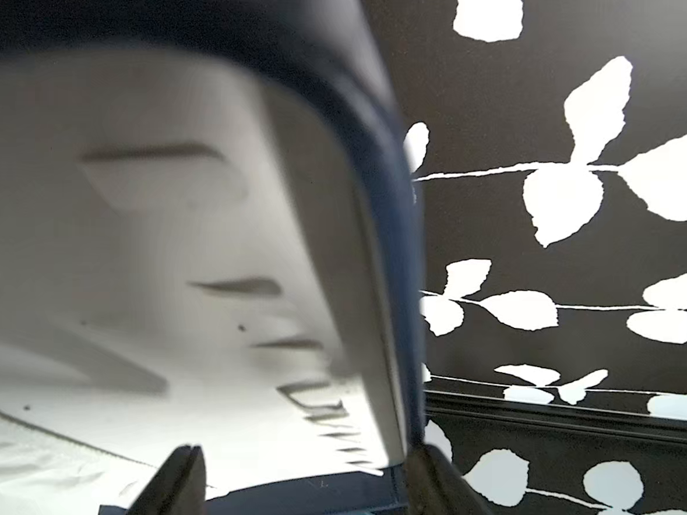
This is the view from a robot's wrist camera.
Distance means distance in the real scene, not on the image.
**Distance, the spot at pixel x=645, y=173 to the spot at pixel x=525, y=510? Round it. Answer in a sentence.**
I get 53 cm.

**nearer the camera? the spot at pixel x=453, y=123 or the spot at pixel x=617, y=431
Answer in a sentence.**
The spot at pixel x=453, y=123 is in front.

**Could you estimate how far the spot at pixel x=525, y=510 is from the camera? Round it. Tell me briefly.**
Around 67 cm.

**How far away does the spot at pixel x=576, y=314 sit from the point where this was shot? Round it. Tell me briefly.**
Close to 54 cm.

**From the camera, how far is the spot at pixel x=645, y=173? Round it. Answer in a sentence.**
The depth is 40 cm.

